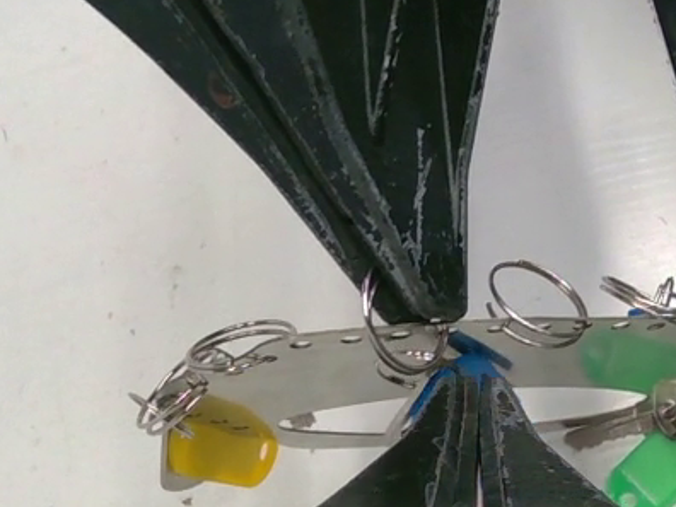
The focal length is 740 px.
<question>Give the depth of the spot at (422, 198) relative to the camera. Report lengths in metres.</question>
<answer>approx. 0.14 metres</answer>
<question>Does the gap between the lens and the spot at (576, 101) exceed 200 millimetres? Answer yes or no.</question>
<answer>yes</answer>
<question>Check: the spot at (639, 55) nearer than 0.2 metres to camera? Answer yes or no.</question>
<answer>no</answer>
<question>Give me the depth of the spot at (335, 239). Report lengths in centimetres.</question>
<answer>approx. 14 centimetres</answer>
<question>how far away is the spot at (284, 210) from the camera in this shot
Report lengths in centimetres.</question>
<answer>approx. 35 centimetres</answer>
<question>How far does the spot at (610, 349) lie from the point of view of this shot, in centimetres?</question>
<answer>approx. 17 centimetres</answer>
